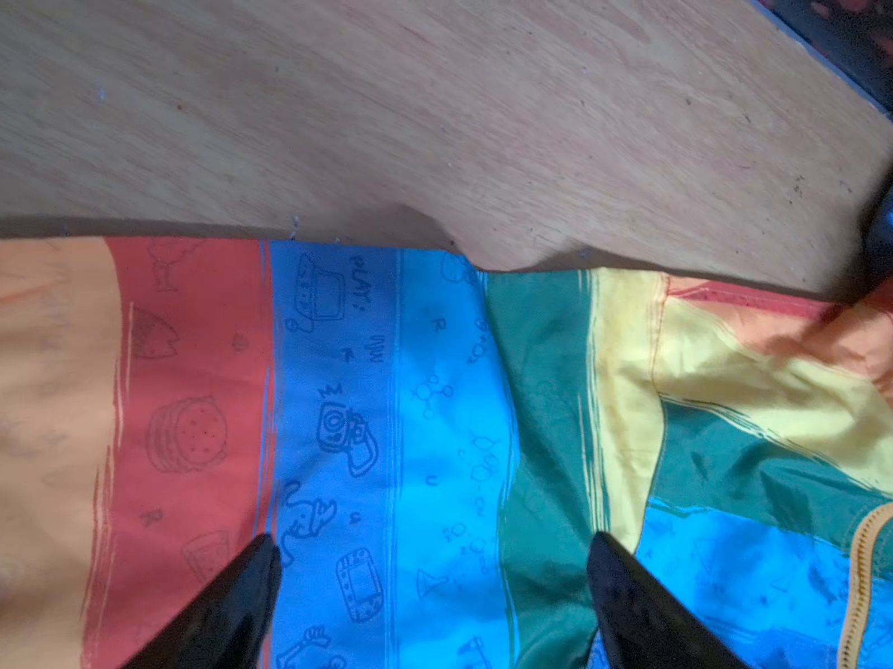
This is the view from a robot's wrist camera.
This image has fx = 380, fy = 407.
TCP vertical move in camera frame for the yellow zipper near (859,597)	down
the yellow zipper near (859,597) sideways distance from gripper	right: 27.8 cm
